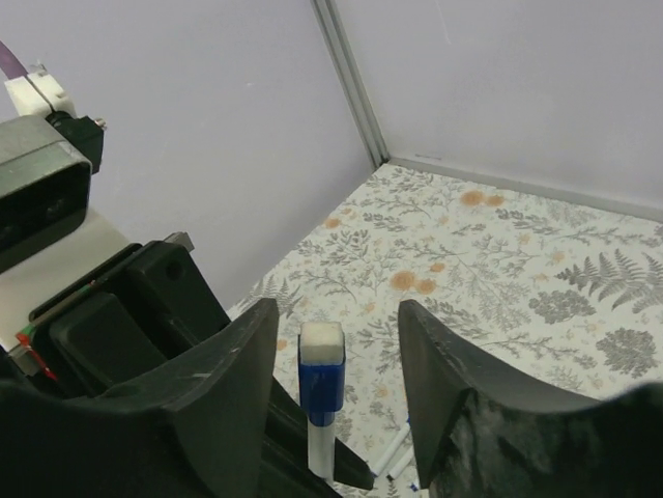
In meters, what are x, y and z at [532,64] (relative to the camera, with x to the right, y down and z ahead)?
(0.274, -0.250, 0.603)

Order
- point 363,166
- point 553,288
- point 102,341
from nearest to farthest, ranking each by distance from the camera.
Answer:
point 102,341, point 553,288, point 363,166

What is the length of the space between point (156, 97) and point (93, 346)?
59.7 cm

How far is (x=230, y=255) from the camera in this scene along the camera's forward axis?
2.685 ft

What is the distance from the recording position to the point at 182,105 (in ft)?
2.26

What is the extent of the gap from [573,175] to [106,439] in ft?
2.48

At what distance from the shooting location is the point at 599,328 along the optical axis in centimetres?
51.2

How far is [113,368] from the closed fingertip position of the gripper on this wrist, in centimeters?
7.8

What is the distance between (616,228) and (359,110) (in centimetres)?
51.3

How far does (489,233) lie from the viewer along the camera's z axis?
684mm

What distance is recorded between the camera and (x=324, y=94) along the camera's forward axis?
0.85 metres

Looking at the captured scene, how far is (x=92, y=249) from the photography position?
0.17 metres

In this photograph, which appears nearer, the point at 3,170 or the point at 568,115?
the point at 3,170

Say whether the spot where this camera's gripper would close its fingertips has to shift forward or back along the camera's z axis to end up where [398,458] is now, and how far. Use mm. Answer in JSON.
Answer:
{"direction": "forward", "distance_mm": 343}

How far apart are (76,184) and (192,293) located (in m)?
0.06

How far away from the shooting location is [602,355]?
489 millimetres

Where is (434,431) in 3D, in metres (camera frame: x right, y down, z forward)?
(0.021, 0.038, 0.092)

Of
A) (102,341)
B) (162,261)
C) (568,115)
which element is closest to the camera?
(102,341)

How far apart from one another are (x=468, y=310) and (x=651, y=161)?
310 mm

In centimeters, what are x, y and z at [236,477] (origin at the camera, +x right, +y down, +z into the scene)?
(-2.0, 4.8, 9.4)

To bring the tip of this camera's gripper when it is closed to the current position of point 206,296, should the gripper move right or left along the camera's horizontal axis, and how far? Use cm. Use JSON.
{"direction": "left", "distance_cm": 5.3}

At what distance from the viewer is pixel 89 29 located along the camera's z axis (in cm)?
58.1

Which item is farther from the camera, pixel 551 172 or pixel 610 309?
pixel 551 172

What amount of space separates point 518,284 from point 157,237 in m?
0.55

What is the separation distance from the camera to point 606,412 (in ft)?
0.13

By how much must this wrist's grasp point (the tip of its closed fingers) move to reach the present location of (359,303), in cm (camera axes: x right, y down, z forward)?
(4.1, 6.3, 53.1)

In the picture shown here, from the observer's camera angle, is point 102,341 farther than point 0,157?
Yes
